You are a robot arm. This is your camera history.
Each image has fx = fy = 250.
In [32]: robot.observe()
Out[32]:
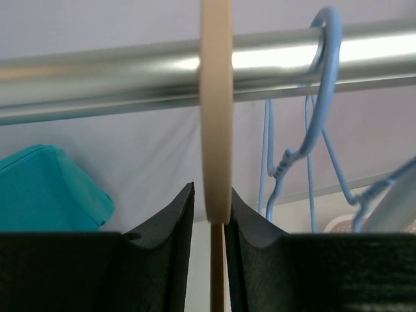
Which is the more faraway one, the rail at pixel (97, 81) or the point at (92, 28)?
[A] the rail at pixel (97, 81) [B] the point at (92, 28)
B
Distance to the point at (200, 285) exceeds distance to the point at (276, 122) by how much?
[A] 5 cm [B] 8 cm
B
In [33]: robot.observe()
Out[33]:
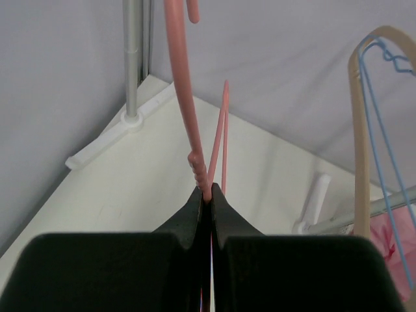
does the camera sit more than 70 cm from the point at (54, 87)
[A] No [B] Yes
A
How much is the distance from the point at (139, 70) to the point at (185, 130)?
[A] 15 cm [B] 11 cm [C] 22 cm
C
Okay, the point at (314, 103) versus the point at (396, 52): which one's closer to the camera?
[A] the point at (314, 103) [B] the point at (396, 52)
B
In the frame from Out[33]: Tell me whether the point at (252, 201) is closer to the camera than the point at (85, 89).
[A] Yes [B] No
B
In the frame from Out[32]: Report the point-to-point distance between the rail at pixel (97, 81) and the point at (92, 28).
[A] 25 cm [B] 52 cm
A
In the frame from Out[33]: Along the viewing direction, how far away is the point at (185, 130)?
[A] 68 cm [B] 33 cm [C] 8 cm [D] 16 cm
A
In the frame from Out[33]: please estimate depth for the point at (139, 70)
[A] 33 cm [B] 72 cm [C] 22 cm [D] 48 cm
B
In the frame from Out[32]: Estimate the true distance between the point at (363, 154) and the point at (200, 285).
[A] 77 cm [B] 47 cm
B
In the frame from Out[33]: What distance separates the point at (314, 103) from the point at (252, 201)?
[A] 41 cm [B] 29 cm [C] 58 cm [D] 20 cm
B
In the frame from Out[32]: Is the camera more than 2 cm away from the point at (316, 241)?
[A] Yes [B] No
A
